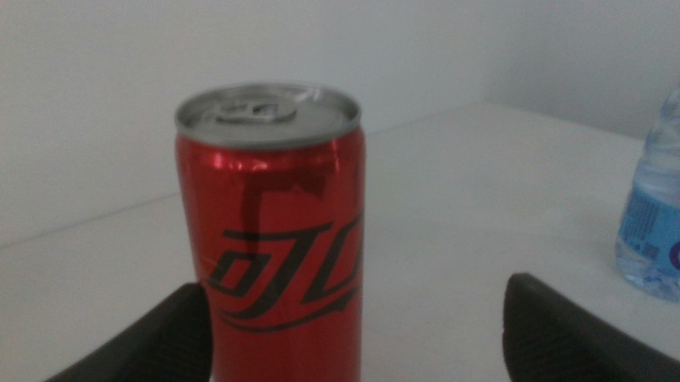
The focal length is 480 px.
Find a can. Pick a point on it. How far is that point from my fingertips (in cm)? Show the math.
Where the fingertips would meet: pixel (356, 316), depth: about 11.9 cm
Can: pixel (270, 146), depth: about 15.4 cm
Forward = object depth - fingertip depth = 15.4 - 11.9 = 3.5 cm
Right of the fingertips: about -2.7 cm
Down from the fingertips: about -4.5 cm
Straight-line distance = sqrt(forward^2 + right^2 + down^2) = sqrt(3.5^2 + (-2.7)^2 + (-4.5)^2) = 6.3 cm
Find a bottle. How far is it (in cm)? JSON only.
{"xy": [648, 240], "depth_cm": 27.1}
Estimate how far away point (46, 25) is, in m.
0.321
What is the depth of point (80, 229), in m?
0.379
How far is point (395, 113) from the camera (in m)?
0.558
